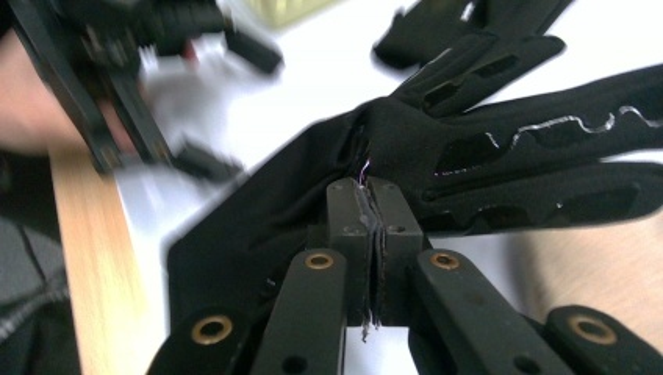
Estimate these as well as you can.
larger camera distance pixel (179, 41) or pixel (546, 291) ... pixel (179, 41)
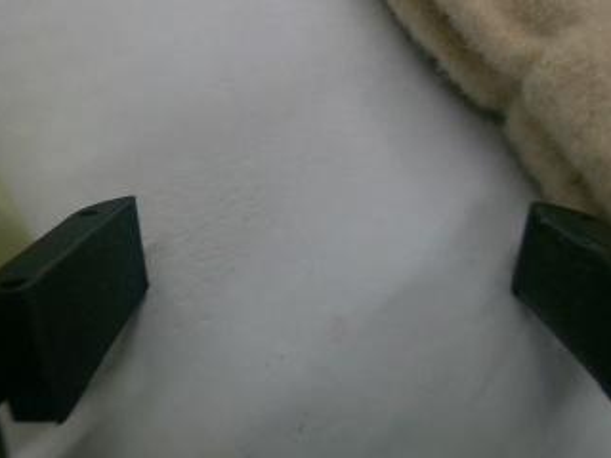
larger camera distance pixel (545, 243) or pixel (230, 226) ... pixel (230, 226)
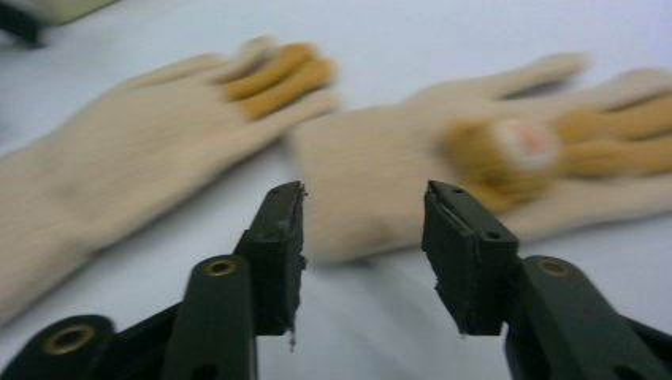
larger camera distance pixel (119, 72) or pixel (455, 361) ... pixel (119, 72)
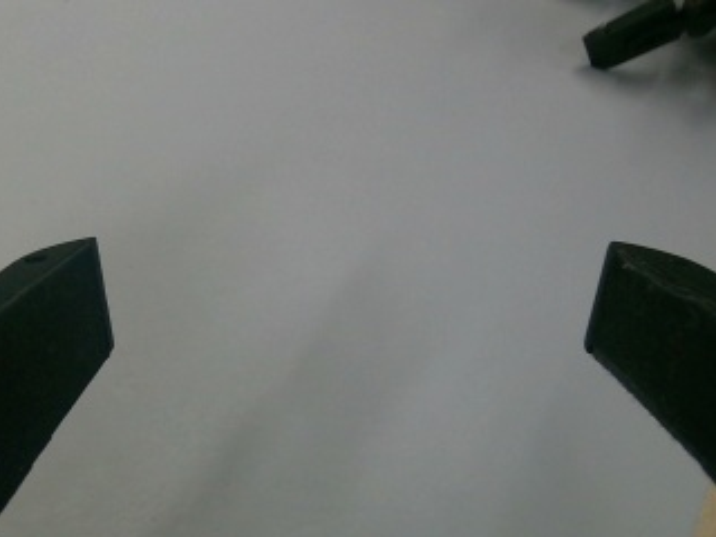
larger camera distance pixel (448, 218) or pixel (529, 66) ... pixel (529, 66)
